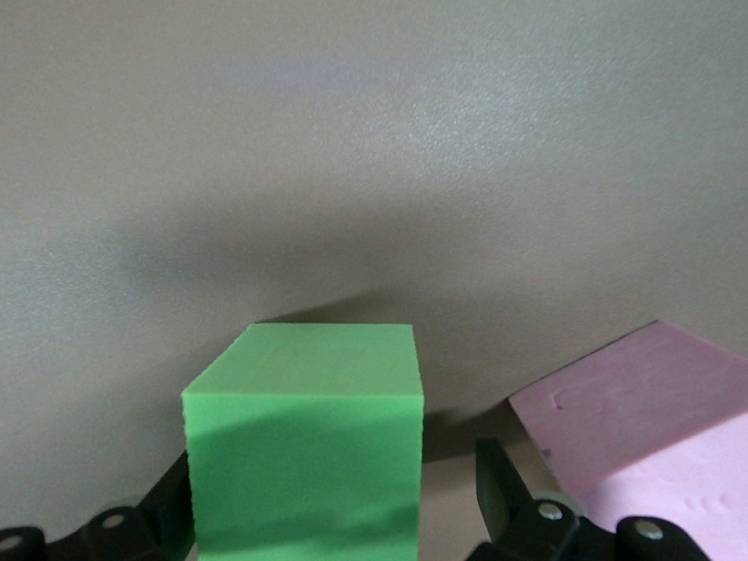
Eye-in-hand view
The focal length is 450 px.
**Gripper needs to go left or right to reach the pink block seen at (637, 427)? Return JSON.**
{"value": "right"}

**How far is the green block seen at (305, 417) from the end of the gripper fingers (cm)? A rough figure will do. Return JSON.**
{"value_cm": 6}

